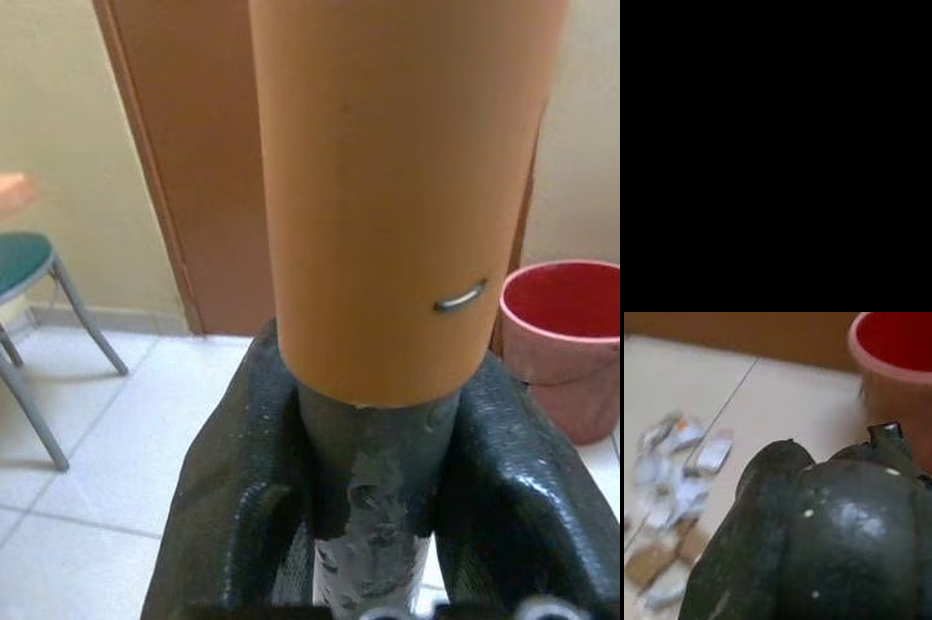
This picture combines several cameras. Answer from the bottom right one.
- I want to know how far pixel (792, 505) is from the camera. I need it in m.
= 0.064
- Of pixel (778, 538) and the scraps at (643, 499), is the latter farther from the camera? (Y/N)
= Y
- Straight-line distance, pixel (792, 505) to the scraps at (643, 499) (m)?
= 1.018
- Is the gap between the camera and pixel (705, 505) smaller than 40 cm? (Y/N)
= N
